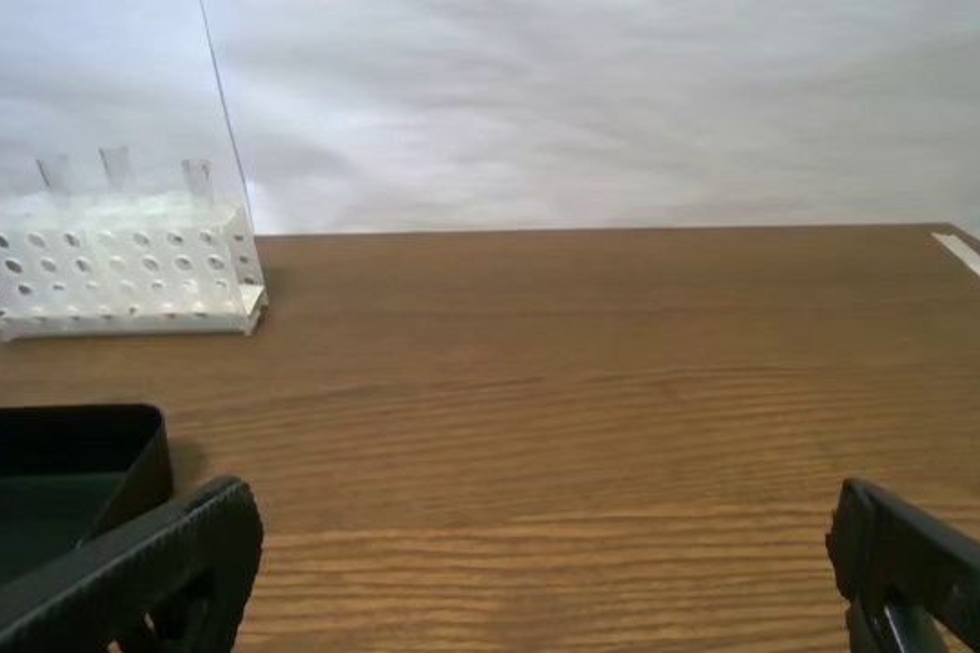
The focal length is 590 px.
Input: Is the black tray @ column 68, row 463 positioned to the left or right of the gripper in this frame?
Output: Left.
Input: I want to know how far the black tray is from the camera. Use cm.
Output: 31.8 cm.
